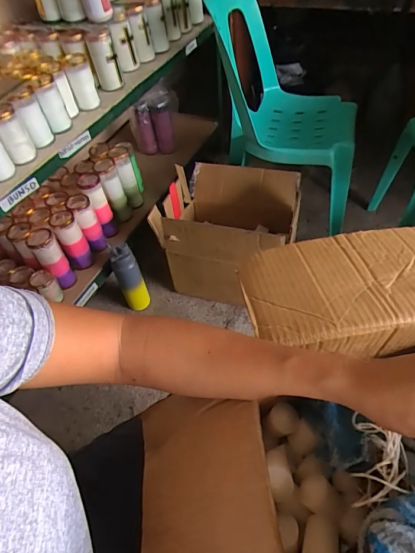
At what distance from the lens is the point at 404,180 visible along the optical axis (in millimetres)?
1490

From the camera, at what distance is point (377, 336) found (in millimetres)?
382

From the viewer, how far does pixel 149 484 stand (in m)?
0.377

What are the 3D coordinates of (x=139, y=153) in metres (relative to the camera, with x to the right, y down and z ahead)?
(-0.311, -0.561, 1.667)

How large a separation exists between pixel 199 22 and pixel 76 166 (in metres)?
0.741

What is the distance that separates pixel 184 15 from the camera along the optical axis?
1.385 metres

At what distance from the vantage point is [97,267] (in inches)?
46.48

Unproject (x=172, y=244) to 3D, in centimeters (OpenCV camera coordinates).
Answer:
(-10.7, -9.8, 113.0)

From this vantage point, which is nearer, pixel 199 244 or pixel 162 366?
pixel 162 366

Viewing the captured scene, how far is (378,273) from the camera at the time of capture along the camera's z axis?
0.423 m

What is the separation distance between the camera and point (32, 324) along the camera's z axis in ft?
0.930

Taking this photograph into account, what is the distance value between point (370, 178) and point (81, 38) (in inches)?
49.22

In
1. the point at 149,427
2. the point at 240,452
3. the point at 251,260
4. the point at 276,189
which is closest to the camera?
the point at 240,452

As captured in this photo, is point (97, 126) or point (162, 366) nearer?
point (162, 366)

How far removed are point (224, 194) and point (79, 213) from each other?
0.514 meters

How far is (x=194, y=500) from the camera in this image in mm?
330

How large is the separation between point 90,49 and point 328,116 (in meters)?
0.782

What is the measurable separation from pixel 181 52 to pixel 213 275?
835mm

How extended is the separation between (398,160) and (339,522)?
1240mm

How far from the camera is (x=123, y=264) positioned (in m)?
1.138

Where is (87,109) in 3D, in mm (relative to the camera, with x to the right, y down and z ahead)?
(-334, -467, 1022)

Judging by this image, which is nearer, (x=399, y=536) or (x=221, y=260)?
(x=399, y=536)

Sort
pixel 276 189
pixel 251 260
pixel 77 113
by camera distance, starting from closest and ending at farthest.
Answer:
pixel 251 260
pixel 77 113
pixel 276 189
